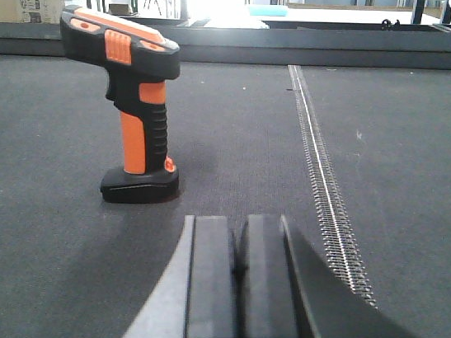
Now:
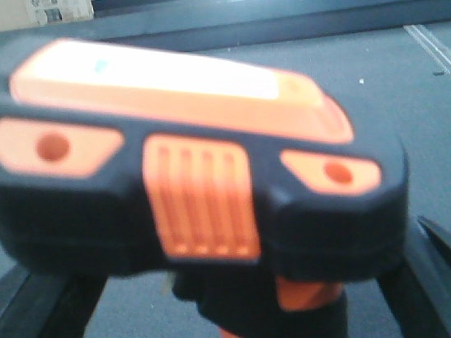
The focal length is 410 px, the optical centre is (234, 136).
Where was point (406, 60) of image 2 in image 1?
[277, 82]
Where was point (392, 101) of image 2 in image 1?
[255, 99]
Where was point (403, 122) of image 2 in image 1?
[255, 108]
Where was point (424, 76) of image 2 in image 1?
[281, 90]
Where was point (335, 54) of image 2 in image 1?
[236, 74]
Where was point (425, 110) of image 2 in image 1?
[270, 104]
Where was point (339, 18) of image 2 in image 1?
[246, 53]
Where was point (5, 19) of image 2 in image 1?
out of view
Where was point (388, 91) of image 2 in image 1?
[256, 94]
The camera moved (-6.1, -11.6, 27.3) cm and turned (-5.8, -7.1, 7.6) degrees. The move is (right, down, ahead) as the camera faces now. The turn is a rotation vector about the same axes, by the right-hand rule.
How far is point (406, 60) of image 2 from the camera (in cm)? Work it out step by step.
In image 1: (277, 82)
Lens distortion: small
Without the rotation = (277, 82) rotated by (5.8, 7.1, -7.6) degrees = (320, 29)
Shift in x = 320 - 406 = -86 px
Pixels from centre = 320 - 234 = 86 px
Depth = (focal length * move right - pixels from centre * move ahead) / shift = (410 * (-6.1) - 86 * 27.3) / (-86) = (-2501 - 2347.8) / (-86) = -4848.8 / (-86) = 56.4 cm
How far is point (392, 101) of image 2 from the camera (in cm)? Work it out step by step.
In image 1: (255, 99)
Lens distortion: small
Without the rotation = (255, 99) rotated by (5.8, 7.1, -7.6) degrees = (299, 50)
Shift in x = 299 - 392 = -93 px
Pixels from centre = 299 - 234 = 65 px
Depth = (focal length * move right - pixels from centre * move ahead) / shift = (410 * (-6.1) - 65 * 27.3) / (-93) = (-2501 - 1774.5) / (-93) = -4275.5 / (-93) = 46.0 cm
